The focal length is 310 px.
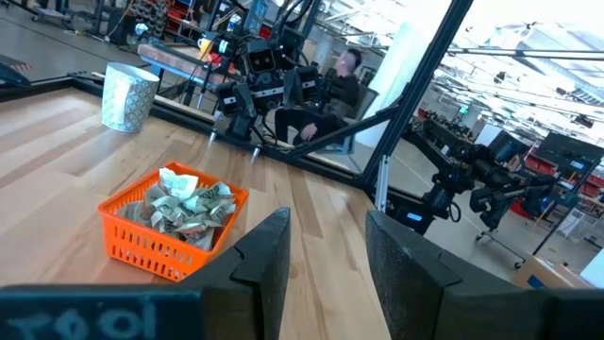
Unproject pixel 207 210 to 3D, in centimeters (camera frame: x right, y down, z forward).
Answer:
(-10.9, 4.1, 34.2)

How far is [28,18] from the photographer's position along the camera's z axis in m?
3.941

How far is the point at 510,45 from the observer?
4073 millimetres

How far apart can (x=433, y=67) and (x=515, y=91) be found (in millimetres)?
4295

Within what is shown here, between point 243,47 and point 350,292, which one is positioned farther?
point 243,47

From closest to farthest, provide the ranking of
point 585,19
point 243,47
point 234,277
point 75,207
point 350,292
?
point 234,277 < point 75,207 < point 350,292 < point 243,47 < point 585,19

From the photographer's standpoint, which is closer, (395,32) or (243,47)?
(243,47)

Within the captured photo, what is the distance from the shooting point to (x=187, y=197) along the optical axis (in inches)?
13.19

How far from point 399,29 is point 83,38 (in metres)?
4.066

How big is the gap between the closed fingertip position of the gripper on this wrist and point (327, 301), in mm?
277

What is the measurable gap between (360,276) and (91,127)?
1.599ft

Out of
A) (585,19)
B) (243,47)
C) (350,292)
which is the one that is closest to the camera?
(350,292)

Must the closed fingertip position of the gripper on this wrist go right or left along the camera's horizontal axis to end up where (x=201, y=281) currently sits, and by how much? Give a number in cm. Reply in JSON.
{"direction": "left", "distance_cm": 3.0}

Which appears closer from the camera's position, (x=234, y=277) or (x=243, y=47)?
(x=234, y=277)

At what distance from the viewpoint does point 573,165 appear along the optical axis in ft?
9.388

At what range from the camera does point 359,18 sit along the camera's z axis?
13.106 feet

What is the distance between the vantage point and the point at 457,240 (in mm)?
2953

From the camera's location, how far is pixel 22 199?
0.306m

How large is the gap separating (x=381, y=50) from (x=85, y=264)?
4323mm

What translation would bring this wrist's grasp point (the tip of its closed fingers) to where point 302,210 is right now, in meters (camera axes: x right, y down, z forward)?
(-0.013, 0.046, 0.432)

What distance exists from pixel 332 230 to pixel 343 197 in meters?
0.181

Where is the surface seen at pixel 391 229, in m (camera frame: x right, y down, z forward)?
(0.025, 0.016, 0.088)

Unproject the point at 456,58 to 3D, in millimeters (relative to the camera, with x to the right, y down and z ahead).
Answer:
(2166, -1636, 4318)

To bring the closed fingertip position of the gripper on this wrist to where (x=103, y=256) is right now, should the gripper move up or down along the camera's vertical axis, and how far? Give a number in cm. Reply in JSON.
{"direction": "down", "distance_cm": 6.0}

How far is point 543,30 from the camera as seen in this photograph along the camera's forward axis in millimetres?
3865

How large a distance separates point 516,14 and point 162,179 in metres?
5.090

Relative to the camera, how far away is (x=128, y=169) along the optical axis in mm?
433
